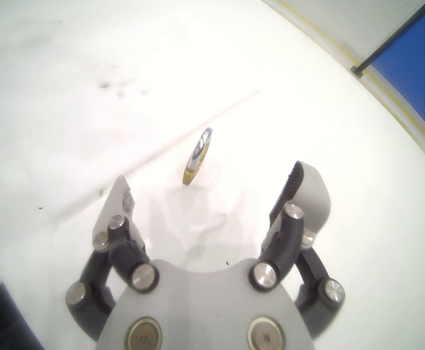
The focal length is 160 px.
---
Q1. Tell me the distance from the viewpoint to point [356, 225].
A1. roughly 20.2 cm

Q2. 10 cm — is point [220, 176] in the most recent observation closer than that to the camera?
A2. nope

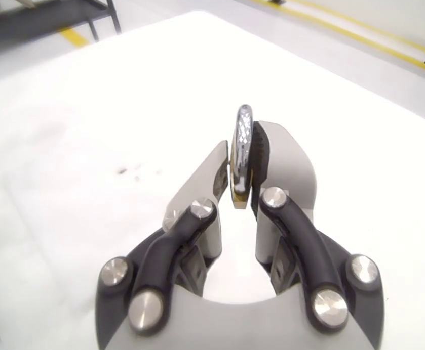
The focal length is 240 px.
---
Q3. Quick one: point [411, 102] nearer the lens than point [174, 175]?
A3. nope

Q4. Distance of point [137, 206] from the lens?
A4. roughly 30.4 cm

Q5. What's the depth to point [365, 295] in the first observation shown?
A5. roughly 17.2 cm

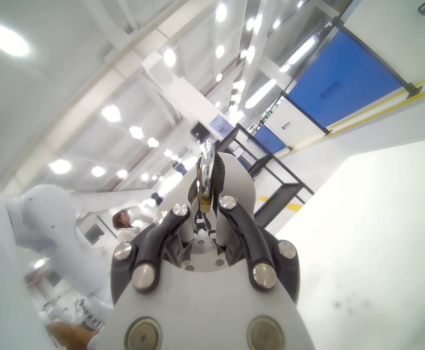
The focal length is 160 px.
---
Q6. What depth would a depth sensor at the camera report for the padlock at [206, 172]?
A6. roughly 13.6 cm

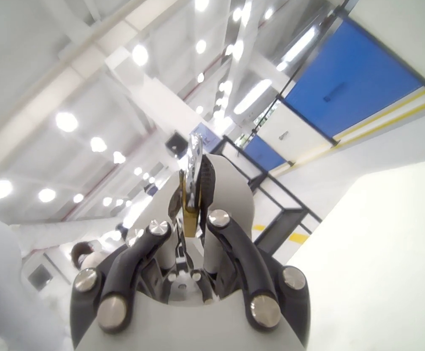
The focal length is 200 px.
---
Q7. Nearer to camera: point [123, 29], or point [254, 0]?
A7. point [123, 29]

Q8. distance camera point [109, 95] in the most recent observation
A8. roughly 289.2 cm

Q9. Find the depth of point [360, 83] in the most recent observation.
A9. roughly 224.5 cm

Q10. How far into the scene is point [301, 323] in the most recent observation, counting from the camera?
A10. roughly 6.8 cm

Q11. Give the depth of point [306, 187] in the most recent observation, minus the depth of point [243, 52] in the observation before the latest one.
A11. -100.4 cm

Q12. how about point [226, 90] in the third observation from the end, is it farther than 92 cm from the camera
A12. nope

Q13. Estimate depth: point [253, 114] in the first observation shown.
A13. roughly 22.7 cm

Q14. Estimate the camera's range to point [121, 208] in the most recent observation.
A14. roughly 503.5 cm

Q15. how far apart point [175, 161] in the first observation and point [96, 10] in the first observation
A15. roughly 30.0 cm

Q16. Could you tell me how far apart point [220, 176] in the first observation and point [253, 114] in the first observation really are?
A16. roughly 10.7 cm

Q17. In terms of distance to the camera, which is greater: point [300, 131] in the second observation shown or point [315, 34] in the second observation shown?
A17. point [315, 34] in the second observation shown

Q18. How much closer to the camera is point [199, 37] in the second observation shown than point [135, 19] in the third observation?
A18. 151.4 cm

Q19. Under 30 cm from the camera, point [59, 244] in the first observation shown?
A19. yep

